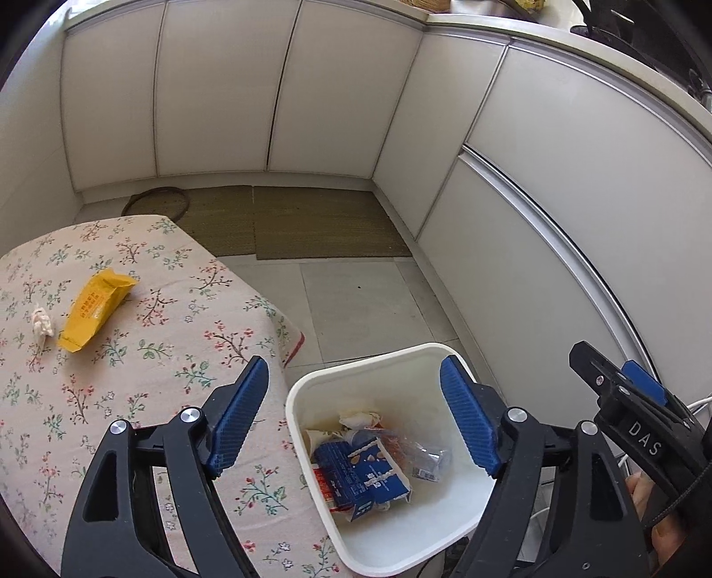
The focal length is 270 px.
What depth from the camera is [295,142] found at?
0.810 metres

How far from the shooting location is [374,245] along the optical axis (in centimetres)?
87.2

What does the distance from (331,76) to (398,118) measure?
27.4cm

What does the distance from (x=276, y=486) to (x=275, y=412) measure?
0.071 metres

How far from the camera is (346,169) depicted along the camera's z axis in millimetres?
956

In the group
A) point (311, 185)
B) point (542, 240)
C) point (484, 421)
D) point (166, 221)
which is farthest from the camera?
point (311, 185)

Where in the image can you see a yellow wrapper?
(96,309)

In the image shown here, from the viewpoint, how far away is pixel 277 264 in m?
0.711

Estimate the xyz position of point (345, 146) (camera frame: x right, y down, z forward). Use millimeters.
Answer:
(-35, -512, 875)

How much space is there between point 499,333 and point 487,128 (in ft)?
1.496

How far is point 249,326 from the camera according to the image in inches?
11.21

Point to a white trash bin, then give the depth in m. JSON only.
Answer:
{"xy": [307, 383], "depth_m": 0.255}

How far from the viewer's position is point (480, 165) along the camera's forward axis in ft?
1.724

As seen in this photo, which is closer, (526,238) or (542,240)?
(542,240)

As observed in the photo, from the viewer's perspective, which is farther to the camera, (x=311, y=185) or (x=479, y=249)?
(x=311, y=185)

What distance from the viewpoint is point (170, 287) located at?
0.923 ft

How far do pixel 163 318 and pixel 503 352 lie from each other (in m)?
0.597

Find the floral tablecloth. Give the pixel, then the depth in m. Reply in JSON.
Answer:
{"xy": [147, 356], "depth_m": 0.219}

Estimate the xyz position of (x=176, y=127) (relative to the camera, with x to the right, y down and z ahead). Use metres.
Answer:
(-0.559, -0.510, 0.607)

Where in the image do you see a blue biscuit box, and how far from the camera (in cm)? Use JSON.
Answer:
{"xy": [361, 471], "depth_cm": 35.2}

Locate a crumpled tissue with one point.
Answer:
[42, 323]

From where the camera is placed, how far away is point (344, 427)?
0.421 m
